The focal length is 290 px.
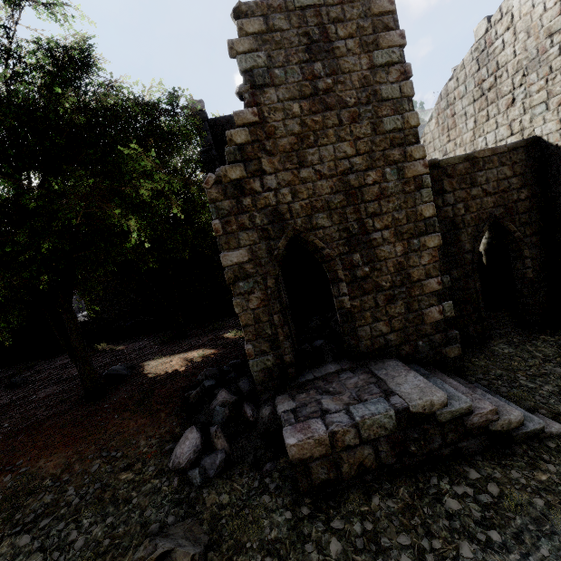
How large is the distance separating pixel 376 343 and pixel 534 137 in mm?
8703

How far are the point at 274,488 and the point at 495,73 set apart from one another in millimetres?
15109

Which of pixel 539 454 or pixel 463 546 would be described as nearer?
pixel 463 546

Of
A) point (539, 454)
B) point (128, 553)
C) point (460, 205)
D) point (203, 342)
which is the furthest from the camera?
point (203, 342)

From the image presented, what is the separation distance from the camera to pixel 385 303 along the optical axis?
8160 millimetres

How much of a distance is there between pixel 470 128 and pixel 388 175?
774 centimetres

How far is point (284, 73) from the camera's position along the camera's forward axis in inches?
287

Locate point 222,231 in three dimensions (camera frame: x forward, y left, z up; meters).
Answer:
(7.41, 1.48, 1.26)

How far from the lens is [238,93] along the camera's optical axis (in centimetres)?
724

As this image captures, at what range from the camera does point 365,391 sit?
6817mm

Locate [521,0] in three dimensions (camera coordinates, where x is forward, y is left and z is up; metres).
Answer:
(8.80, -7.45, 8.66)

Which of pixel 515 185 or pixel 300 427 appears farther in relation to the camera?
pixel 515 185

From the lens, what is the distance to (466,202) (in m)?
9.39

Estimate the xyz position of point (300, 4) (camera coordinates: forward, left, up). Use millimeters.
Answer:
(7166, -500, 6898)

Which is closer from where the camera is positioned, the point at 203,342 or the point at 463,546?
the point at 463,546

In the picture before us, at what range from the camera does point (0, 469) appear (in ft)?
24.3

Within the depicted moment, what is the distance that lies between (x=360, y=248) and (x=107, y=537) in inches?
328

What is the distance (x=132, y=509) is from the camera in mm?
6088

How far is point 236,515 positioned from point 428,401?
444 cm

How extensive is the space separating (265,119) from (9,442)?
11371 mm

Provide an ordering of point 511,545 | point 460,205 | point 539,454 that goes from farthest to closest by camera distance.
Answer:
point 460,205, point 539,454, point 511,545

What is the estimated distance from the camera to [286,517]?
18.1 ft

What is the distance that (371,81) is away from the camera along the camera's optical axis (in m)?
7.57
